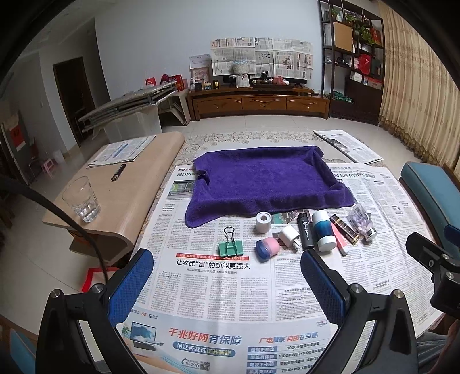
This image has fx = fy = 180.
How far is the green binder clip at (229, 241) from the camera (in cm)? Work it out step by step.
Physical span ≈ 3.9 cm
Edges: (219, 242), (241, 240)
Apparent span = √((241 − 219)² + (242 − 240)²) = 22 px
Depth = focal length × physical span ÷ apparent span = 180 × 3.9 ÷ 22 = 31.9 cm
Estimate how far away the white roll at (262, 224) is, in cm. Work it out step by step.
Physical span ≈ 4.1 cm
Edges: (262, 233), (264, 212)
Apparent span = √((264 − 262)² + (233 − 212)²) = 21 px
Depth = focal length × physical span ÷ apparent span = 180 × 4.1 ÷ 21 = 35.1 cm
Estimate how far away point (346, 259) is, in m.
0.261
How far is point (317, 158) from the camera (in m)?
0.444
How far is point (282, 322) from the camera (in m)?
0.208
